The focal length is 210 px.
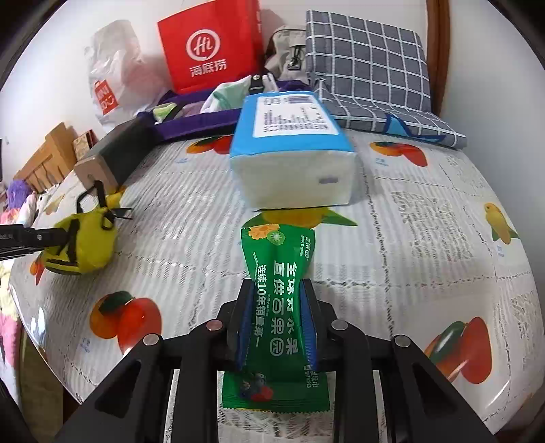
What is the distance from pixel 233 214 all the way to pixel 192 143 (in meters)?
0.18

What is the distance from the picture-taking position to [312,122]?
0.502ft

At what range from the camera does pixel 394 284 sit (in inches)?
4.82

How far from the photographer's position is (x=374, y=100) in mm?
316

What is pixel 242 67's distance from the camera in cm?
36.5

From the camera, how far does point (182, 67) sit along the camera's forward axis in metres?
0.36

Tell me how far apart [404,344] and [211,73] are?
1.839 feet

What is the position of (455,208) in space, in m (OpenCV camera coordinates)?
(0.189, -0.024, 0.161)

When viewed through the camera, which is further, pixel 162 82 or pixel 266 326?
pixel 162 82

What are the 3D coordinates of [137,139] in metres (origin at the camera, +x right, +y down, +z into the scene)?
(-0.211, -0.140, 0.243)

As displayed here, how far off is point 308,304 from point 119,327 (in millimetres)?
140

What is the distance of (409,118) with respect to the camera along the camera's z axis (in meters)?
0.24

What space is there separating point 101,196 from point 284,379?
0.768 ft

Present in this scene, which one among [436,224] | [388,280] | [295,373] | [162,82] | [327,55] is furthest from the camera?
[162,82]

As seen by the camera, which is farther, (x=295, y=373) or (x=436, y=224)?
(x=436, y=224)

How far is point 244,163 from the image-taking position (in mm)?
135

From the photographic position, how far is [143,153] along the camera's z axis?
0.875ft

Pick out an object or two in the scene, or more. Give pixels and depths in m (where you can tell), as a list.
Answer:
- red paper bag (211, 47)
- grey checked cushion (368, 64): 0.281 m
- blue tissue pack (292, 150): 0.130 m
